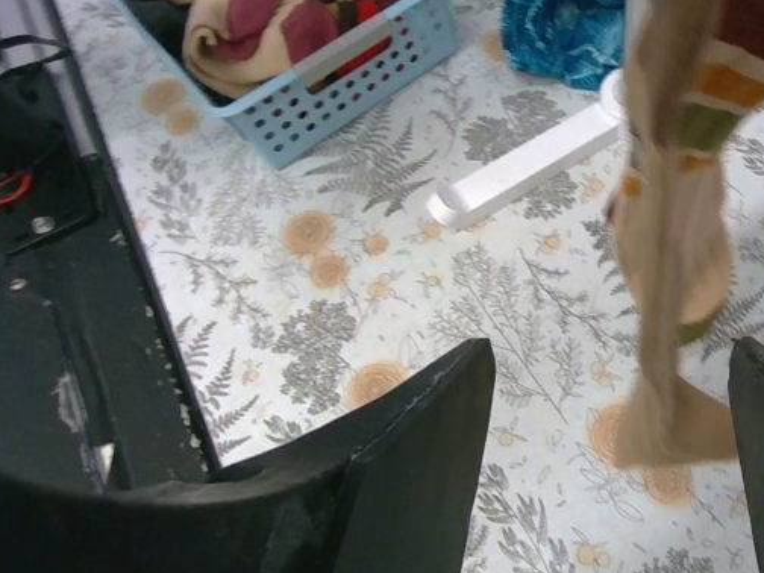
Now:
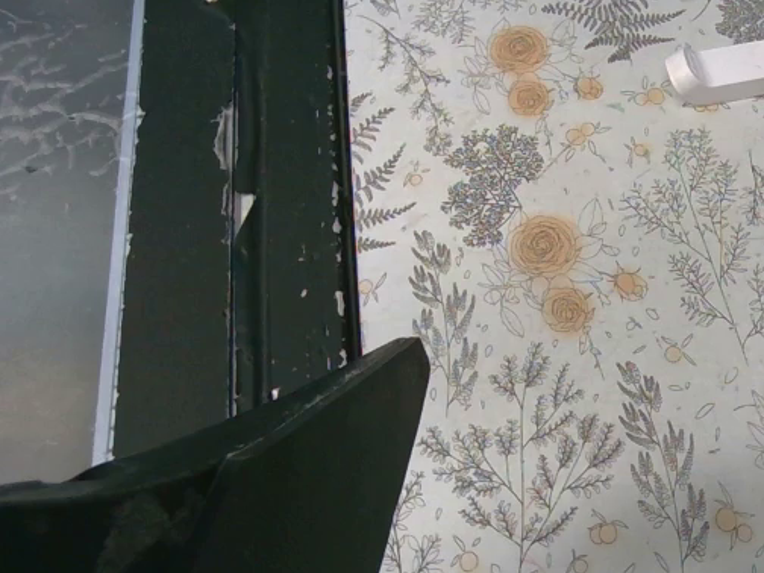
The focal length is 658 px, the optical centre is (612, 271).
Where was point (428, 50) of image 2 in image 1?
[230, 261]
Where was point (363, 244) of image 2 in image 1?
[222, 448]
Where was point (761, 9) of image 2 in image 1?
[498, 127]
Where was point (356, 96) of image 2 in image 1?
[179, 323]
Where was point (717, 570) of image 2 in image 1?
out of view
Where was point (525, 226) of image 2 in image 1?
[356, 380]
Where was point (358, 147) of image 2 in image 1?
[194, 367]
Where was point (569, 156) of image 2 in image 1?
[375, 308]
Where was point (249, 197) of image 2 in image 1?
[108, 447]
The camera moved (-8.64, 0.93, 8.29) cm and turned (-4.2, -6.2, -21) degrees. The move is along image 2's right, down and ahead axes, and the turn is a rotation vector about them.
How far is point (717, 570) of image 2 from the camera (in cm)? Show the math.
Match in image 1: out of view, so can't triangulate
Depth by eye ≈ 32.3 cm
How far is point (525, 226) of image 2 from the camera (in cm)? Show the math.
Match in image 1: (356, 380)
Lens distortion: small
With the camera's turn undone = (356, 380) rotated by (4.2, 6.2, 21) degrees = (422, 247)
Shift in x = 422 - 525 = -103 px
Pixels from centre = 422 - 612 = -190 px
Depth = (focal length · move right - pixels from centre · move ahead) / shift = (658 · (-8.64) - (-190) · 8.29) / (-103) = (-5685.12 - (-1575.1)) / (-103) = -4110.02 / (-103) = 39.9 cm
